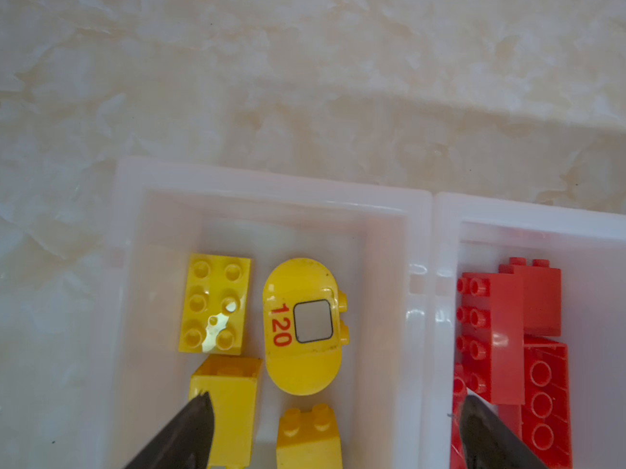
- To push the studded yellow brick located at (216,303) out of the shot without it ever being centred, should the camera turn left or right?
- Right
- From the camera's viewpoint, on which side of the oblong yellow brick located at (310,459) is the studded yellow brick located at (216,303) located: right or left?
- Left
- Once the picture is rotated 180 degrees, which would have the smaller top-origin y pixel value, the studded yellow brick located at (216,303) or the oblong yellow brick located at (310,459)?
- The oblong yellow brick
